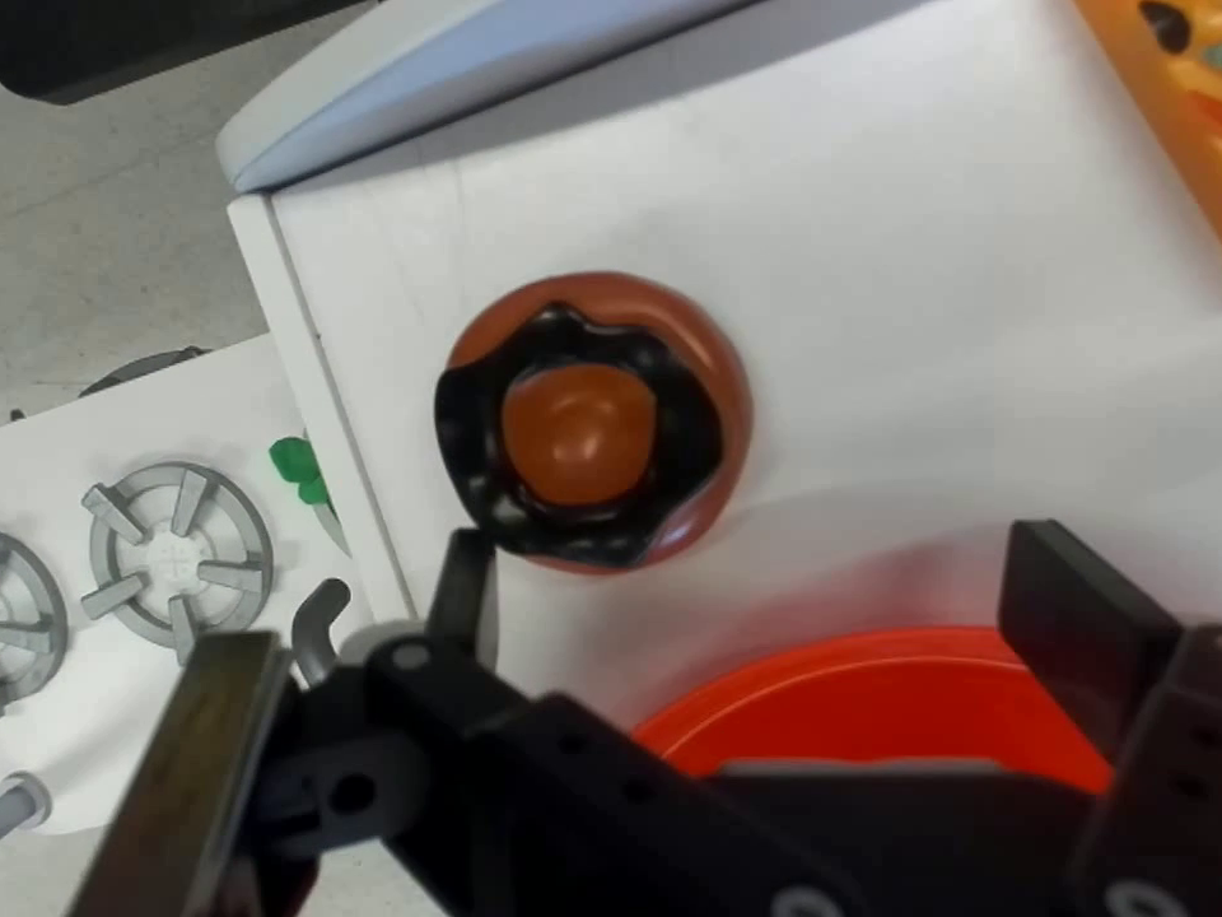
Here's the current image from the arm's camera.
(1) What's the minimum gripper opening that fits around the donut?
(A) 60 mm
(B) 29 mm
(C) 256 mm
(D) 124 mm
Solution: (A)
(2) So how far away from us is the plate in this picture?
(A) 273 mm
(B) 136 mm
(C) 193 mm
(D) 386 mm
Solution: (C)
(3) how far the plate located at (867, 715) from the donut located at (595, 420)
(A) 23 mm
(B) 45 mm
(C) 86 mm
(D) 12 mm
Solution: (C)
